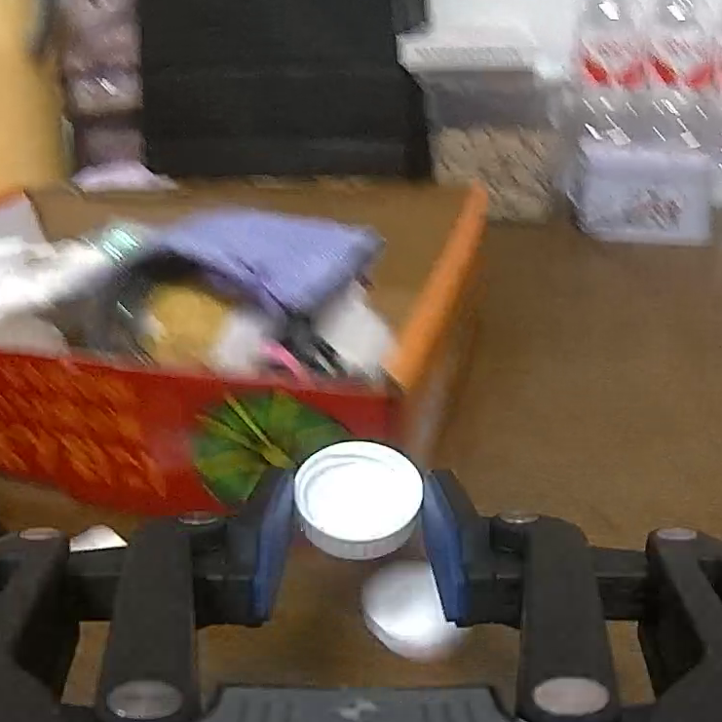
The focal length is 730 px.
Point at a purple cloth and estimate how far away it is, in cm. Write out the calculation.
Location: (285, 262)
Endpoints: (146, 246), (360, 274)
Span in pixels = sqrt((360 - 146)^2 + (274 - 246)^2) = 216 px
True span ≈ 9.3 cm
Distance = focal length * true span / span in pixels = 730 * 9.3 / 216 = 31.4 cm
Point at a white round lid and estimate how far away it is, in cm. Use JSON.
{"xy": [355, 491], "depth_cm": 13.1}
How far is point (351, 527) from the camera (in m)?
0.125
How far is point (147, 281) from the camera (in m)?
0.307
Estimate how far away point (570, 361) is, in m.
0.361
